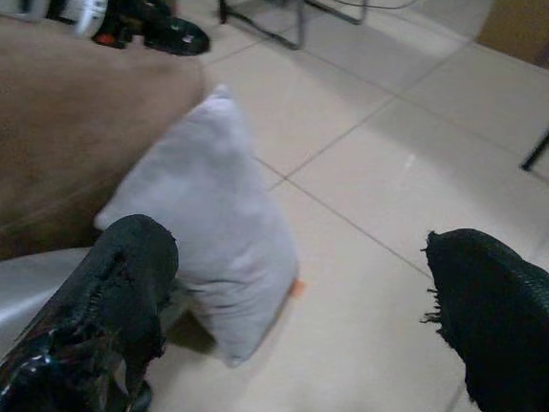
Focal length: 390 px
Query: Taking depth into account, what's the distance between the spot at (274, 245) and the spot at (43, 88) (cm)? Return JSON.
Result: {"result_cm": 38.3}
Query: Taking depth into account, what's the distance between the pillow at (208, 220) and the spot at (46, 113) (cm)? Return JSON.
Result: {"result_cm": 23.3}
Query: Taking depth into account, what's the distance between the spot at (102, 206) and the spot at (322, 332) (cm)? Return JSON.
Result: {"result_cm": 43.5}
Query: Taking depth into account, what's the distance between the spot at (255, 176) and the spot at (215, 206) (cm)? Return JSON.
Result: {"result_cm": 9.9}
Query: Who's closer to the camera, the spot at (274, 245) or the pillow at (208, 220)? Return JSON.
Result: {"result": "pillow at (208, 220)"}
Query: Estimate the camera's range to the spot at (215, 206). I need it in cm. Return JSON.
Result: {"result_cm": 50.0}
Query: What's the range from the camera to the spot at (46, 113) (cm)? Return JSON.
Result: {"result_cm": 46.9}
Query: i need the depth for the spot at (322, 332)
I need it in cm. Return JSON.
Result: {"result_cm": 71.0}
